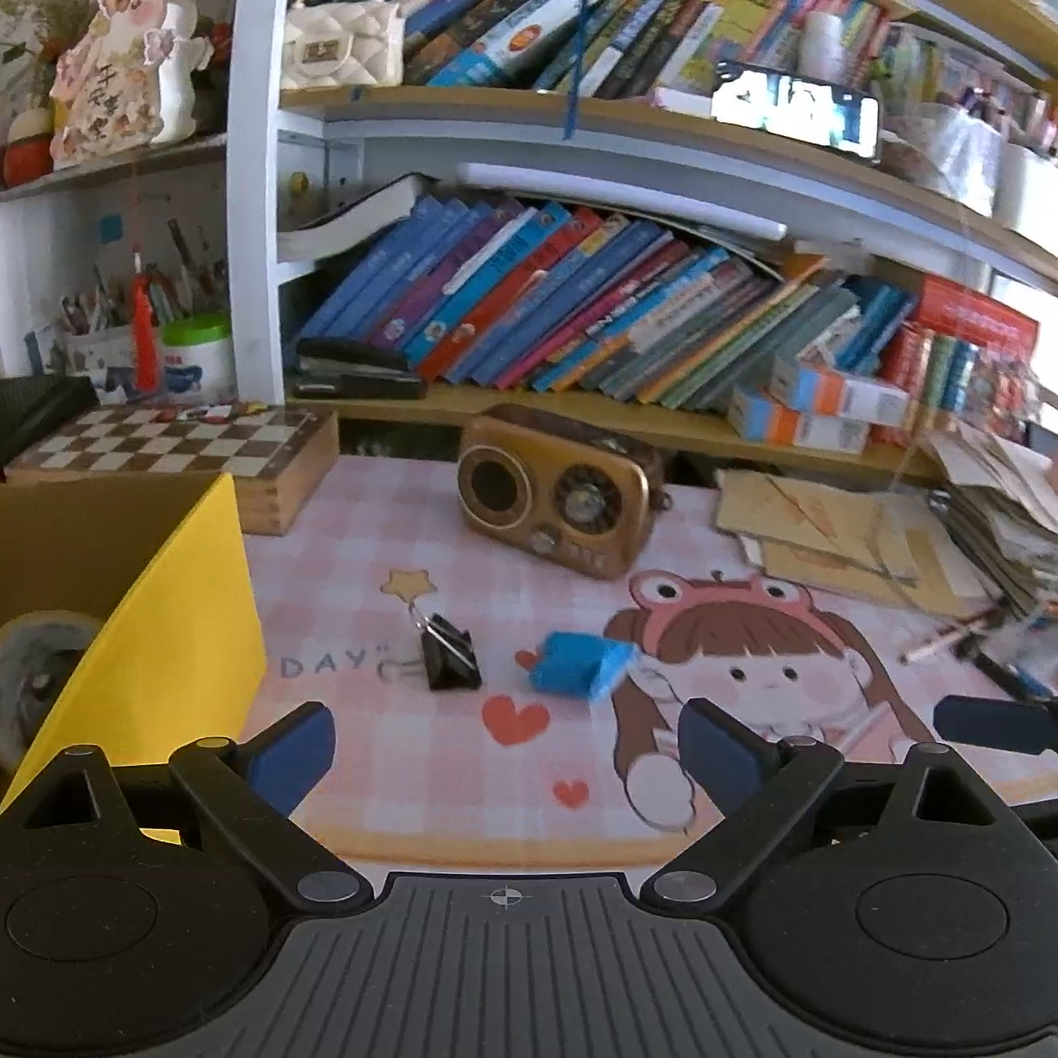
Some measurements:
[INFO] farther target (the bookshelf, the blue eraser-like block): the bookshelf
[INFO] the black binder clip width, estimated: 28 mm
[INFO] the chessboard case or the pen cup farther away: the pen cup
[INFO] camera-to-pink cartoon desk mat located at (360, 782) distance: 260 mm
